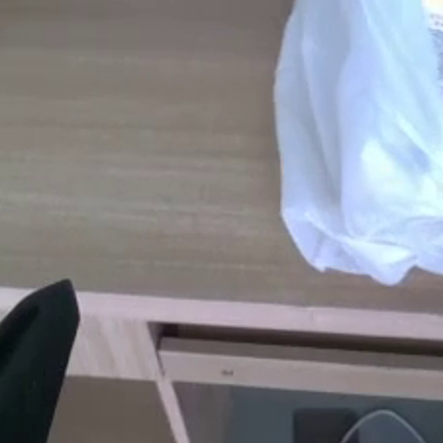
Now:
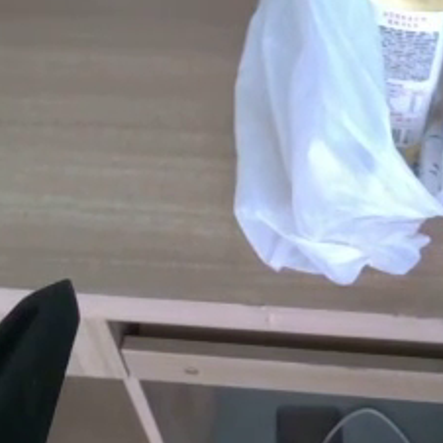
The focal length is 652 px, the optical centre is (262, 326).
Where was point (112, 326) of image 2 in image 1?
[151, 327]
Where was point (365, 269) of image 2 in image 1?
[412, 269]
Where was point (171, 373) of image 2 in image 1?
[207, 374]
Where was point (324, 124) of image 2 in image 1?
[378, 124]
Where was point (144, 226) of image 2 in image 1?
[185, 227]
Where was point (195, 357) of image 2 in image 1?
[232, 358]
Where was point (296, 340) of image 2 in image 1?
[333, 340]
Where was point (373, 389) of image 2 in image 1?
[408, 389]
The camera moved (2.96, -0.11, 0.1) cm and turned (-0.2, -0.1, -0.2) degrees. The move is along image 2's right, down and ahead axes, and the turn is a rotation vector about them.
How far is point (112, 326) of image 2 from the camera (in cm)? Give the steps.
In image 1: (151, 327)
Lens distortion: small
Without the rotation = (151, 327) rotated by (0.2, 0.1, 0.2) degrees = (152, 324)
Disparity in x = 152 - 112 = 40 px
Pixels from centre = 152 - 262 = -110 px
Depth = (focal length · move right - pixels from centre · move ahead) / disparity = (652 · 2.96 - (-110) · 0.1) / 40 = (1929.92 - (-11)) / 40 = 1940.92 / 40 = 48.5 cm
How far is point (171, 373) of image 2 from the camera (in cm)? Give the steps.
In image 1: (207, 374)
Lens distortion: small
Without the rotation = (207, 374) rotated by (0.2, 0.1, 0.2) degrees = (208, 372)
Disparity in x = 208 - 171 = 37 px
Pixels from centre = 208 - 262 = -54 px
Depth = (focal length · move right - pixels from centre · move ahead) / disparity = (652 · 2.96 - (-54) · 0.1) / 37 = (1929.92 - (-5.4)) / 37 = 1935.32 / 37 = 52.3 cm
